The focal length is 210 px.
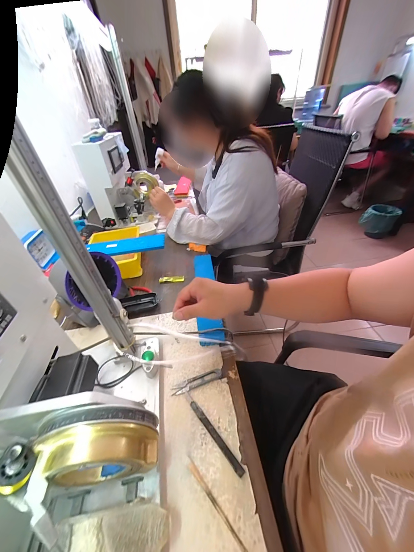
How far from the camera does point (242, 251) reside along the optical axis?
93.3 cm

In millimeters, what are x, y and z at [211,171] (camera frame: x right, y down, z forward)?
(17, -428, 866)

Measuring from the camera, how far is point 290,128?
1.535 metres

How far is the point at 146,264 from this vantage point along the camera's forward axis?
0.742 m

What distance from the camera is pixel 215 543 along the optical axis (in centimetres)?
26.7

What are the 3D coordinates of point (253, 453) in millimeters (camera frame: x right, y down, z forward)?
(74, 282, 336)

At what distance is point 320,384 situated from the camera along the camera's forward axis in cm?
48.4

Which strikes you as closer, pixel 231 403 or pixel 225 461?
pixel 225 461

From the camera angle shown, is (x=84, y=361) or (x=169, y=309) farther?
(x=169, y=309)

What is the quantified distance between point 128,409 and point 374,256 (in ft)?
7.018

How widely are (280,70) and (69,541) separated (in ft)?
6.362

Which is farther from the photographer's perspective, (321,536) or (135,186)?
(135,186)

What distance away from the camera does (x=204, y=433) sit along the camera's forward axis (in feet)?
1.168

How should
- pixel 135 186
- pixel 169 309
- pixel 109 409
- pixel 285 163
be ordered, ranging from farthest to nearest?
pixel 285 163, pixel 135 186, pixel 169 309, pixel 109 409

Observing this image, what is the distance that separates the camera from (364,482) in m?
0.235

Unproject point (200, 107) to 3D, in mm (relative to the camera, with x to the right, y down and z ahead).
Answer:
(-21, -551, 690)

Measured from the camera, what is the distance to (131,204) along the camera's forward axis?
3.231ft

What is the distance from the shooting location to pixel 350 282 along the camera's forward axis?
1.217ft

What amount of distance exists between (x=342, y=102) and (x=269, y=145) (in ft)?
5.661

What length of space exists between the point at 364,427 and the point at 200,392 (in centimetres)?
25.5

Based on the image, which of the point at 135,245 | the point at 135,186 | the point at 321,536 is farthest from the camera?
the point at 135,186

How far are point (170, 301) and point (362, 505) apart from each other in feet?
1.631

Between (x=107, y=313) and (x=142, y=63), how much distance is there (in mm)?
2114
